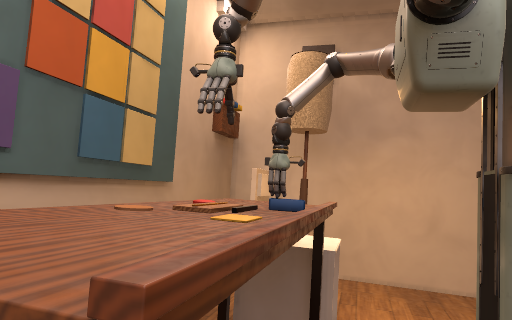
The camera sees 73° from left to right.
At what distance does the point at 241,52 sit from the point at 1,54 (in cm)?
282.7

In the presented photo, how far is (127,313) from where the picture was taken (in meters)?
0.200

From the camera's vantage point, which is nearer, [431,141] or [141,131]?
[141,131]

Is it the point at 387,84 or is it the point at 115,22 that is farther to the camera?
the point at 387,84

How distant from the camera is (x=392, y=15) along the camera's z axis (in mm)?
3460

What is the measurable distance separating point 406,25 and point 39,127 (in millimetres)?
1477

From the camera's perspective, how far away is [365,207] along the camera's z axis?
11.070 feet

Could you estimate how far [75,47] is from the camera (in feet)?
5.381

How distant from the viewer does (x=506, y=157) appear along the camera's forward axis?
693 millimetres

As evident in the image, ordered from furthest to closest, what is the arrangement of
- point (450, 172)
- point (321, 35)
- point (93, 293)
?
point (321, 35), point (450, 172), point (93, 293)

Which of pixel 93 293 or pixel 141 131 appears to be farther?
pixel 141 131

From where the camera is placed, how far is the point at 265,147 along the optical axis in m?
3.724

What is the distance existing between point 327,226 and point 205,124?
1574mm

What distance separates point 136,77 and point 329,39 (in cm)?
228.0

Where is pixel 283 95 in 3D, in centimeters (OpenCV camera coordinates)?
(29.7, -69.6, 371.7)

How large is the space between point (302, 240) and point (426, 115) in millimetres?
2018

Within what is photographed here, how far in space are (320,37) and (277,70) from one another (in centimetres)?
56.3

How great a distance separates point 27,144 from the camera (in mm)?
1440

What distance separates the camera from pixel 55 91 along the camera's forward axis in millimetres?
1560

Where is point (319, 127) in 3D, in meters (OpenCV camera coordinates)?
(0.544, -0.278, 2.952)

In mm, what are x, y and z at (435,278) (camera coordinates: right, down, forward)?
(1638, 1081, 3145)

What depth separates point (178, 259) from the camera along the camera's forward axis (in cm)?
27.0

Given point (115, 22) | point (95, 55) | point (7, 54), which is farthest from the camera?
point (115, 22)
